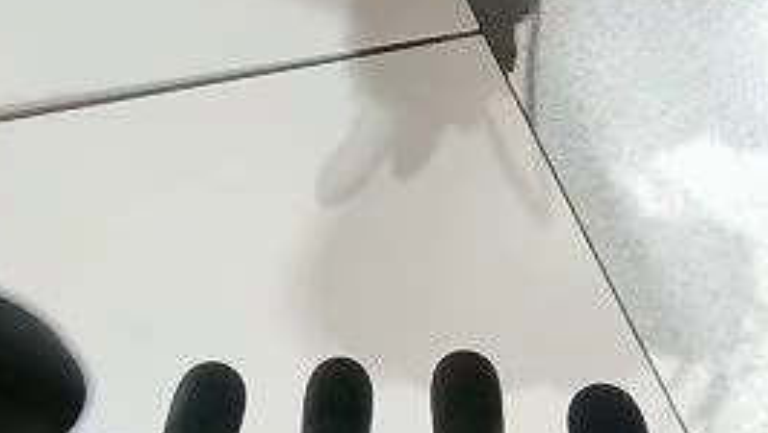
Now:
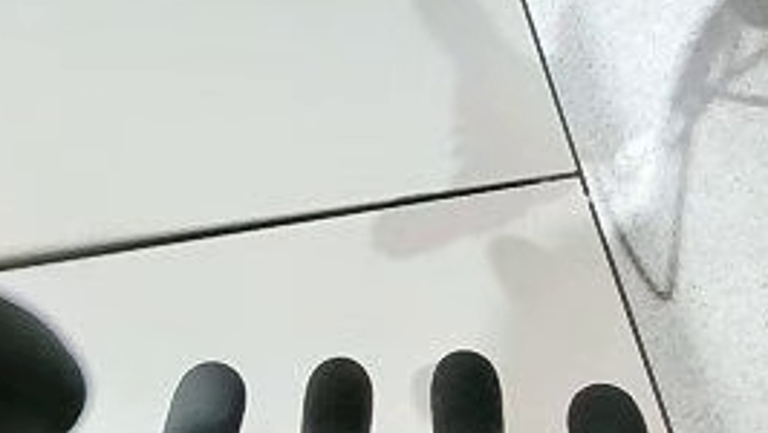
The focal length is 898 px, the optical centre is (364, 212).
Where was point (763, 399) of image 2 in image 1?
[676, 218]
